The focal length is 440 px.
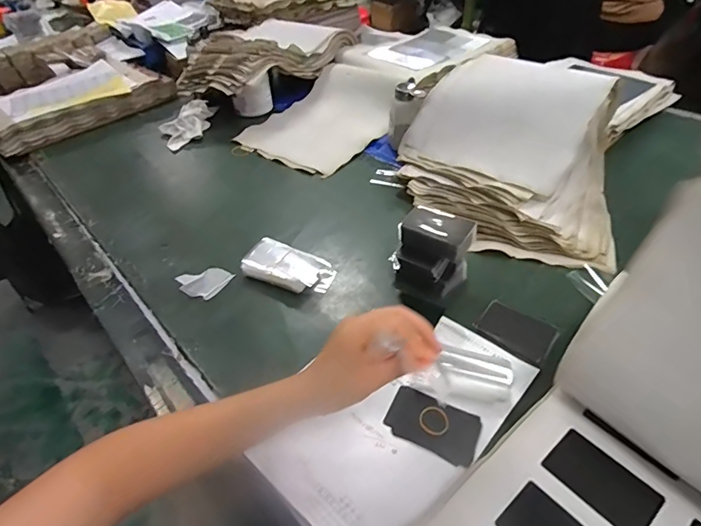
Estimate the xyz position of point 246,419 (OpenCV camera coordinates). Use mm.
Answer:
(-92, 138, 389)

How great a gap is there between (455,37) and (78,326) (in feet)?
5.477

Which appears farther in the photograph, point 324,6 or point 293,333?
point 324,6

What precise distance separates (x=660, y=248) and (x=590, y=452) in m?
0.197

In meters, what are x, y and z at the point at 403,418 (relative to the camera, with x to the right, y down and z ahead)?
(0.057, 0.170, 0.485)

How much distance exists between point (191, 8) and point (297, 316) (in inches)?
59.89

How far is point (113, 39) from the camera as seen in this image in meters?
1.482

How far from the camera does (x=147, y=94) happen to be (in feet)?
3.905

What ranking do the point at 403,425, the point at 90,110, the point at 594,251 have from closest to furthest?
the point at 403,425, the point at 594,251, the point at 90,110

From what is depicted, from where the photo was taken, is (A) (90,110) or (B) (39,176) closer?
(B) (39,176)

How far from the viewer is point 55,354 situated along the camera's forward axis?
1.549 meters

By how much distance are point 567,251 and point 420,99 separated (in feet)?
1.344

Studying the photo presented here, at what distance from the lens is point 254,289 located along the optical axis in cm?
65.3

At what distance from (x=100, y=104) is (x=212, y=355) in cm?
89.1

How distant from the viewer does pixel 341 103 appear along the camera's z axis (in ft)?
3.468

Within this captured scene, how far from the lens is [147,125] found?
108.0 cm

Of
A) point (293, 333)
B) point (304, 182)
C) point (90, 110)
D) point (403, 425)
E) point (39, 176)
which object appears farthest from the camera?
point (90, 110)

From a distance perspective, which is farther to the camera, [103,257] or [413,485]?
[103,257]

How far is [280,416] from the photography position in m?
0.389

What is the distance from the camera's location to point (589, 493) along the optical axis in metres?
0.388

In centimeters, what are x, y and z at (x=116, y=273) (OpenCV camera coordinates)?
(-37.3, 1.7, 69.5)

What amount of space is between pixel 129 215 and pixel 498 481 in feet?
2.395

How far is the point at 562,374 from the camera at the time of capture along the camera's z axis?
1.367 ft
